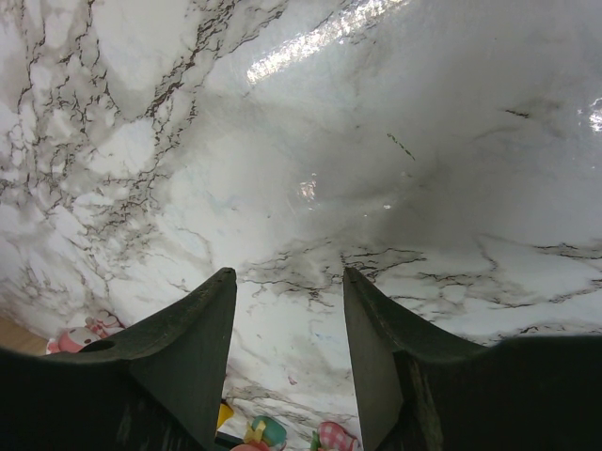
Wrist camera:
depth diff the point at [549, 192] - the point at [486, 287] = -29 millimeters
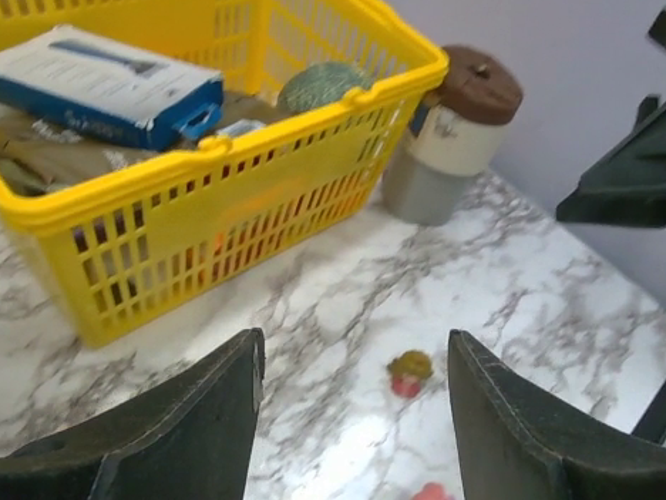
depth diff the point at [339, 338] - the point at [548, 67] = -168 millimeters
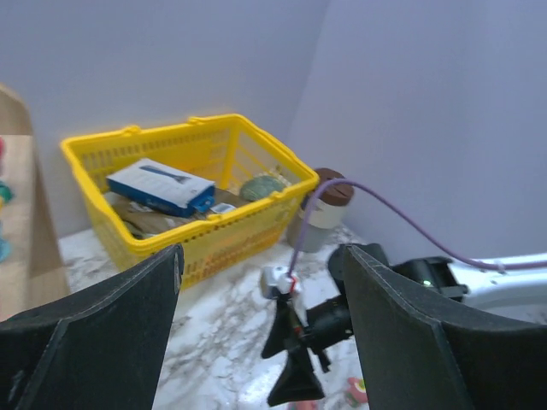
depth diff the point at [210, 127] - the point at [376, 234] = -163 millimeters
